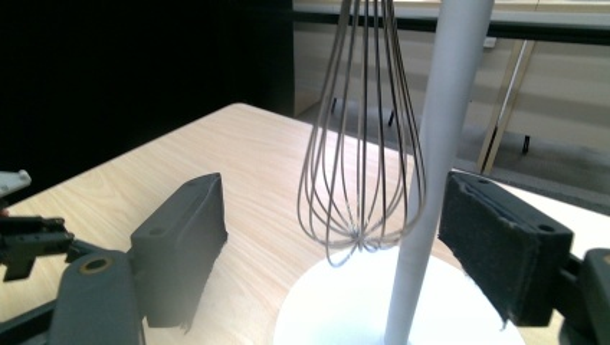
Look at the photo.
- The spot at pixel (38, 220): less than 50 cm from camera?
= yes
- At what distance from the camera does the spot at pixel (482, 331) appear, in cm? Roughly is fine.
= 26
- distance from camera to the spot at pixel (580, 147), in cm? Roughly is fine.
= 163
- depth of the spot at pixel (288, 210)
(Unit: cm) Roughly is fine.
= 42
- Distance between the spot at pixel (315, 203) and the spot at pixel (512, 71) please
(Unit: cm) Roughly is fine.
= 123
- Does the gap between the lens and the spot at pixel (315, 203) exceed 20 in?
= no
